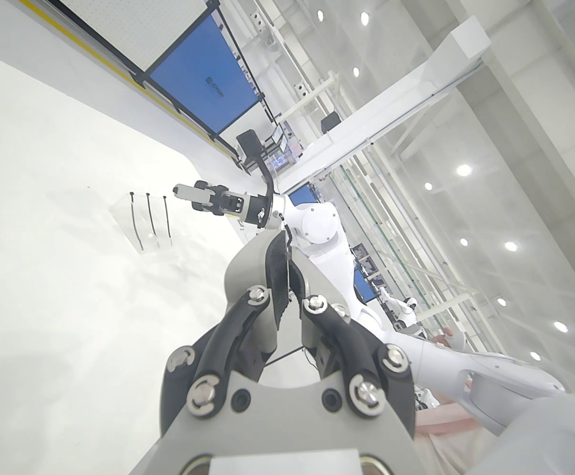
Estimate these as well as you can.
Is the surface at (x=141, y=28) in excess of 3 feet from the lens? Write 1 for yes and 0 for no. 1
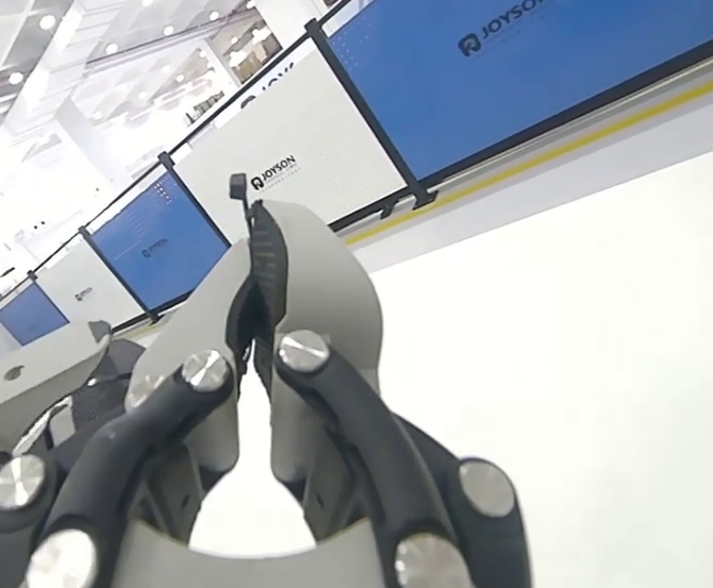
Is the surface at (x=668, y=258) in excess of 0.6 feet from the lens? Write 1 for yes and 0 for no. 1
